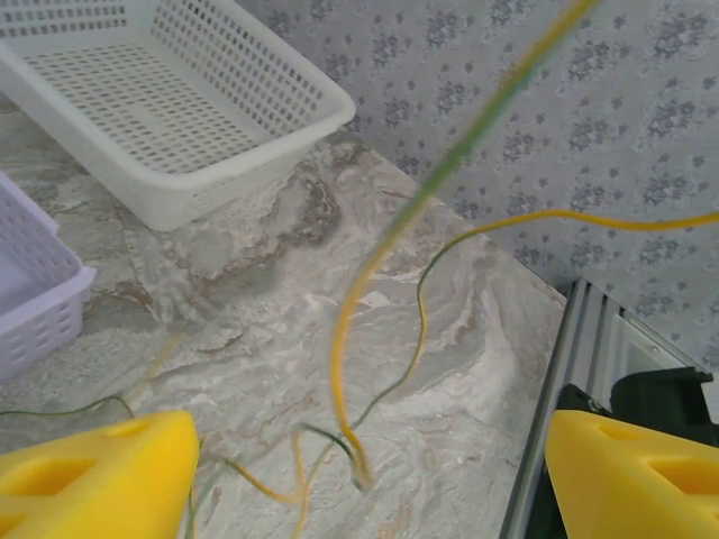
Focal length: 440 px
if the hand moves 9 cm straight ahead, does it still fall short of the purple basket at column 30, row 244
Yes.

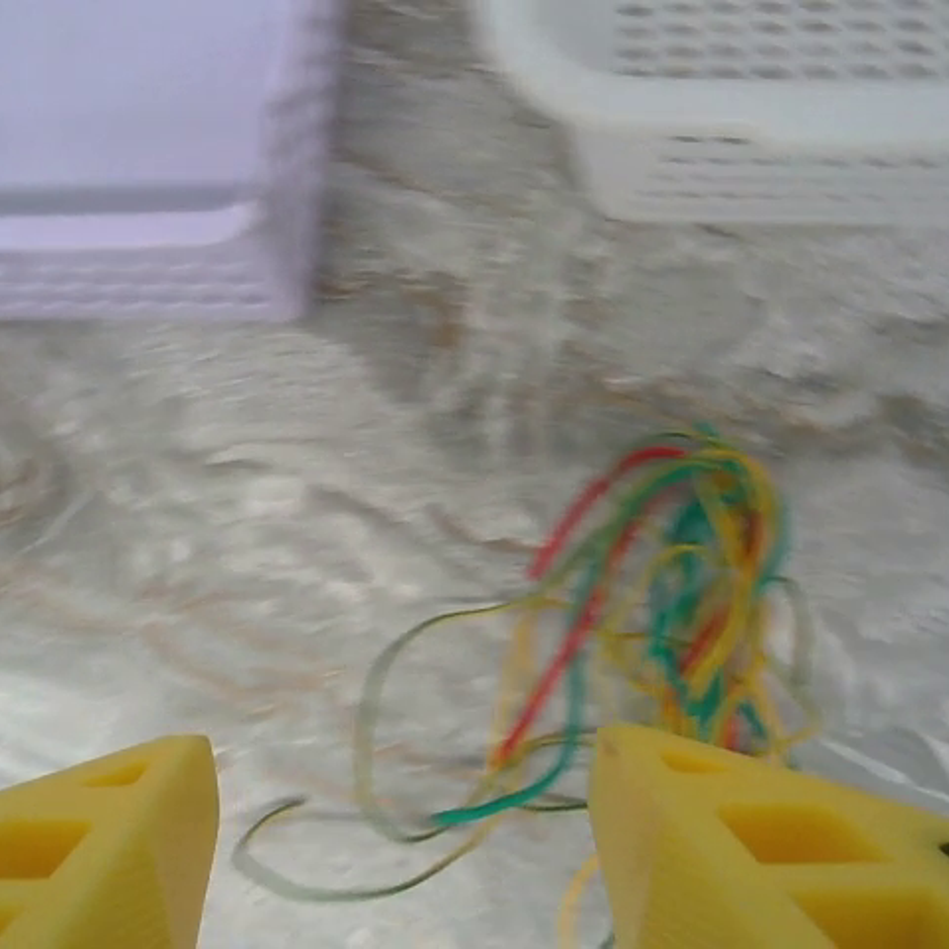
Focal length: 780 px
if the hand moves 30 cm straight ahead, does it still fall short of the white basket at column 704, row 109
No.

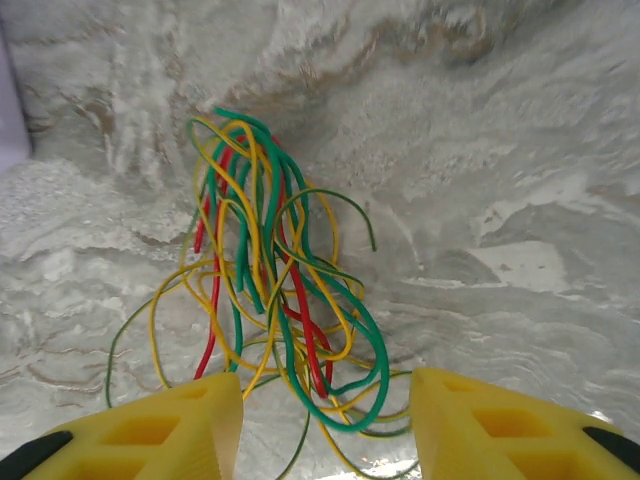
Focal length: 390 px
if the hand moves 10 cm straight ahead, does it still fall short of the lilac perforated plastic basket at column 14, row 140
Yes.

